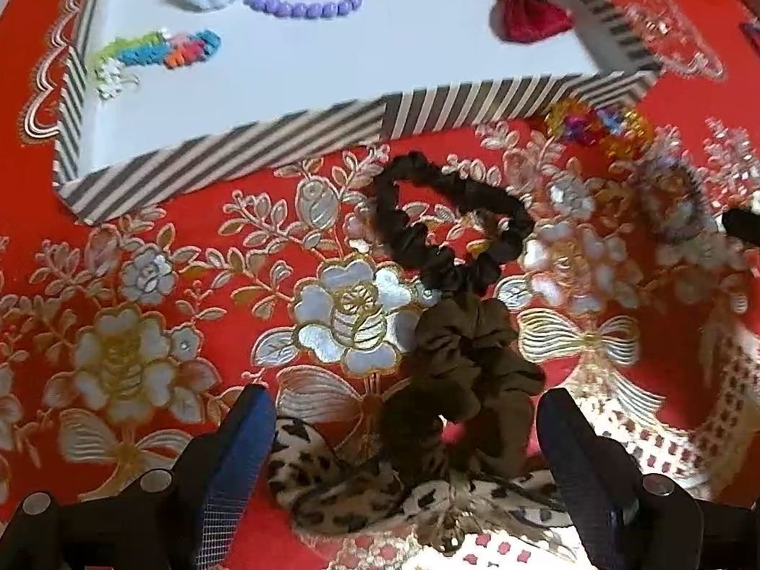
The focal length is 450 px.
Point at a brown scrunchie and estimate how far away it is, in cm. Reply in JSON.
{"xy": [464, 369], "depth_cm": 15.9}
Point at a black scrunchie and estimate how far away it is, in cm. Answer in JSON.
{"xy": [408, 246], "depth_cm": 18.4}
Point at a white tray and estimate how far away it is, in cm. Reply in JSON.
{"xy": [419, 59], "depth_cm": 22.9}
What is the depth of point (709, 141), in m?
0.26
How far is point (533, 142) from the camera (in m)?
0.22
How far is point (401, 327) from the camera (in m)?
0.18
